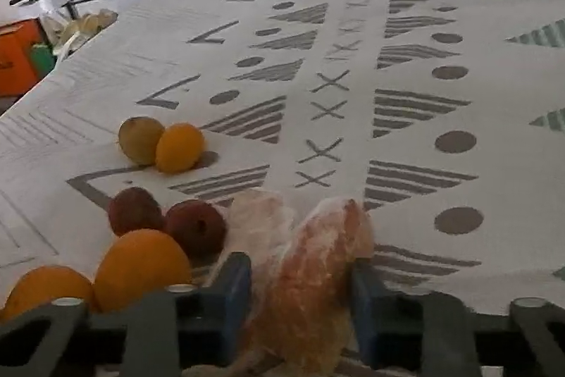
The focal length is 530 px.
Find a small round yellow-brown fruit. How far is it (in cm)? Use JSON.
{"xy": [137, 135], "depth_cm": 26.8}
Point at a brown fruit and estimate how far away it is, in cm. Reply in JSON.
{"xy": [133, 208], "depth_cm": 22.1}
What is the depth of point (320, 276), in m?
0.135
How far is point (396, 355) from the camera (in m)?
0.091
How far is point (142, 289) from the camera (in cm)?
17.4
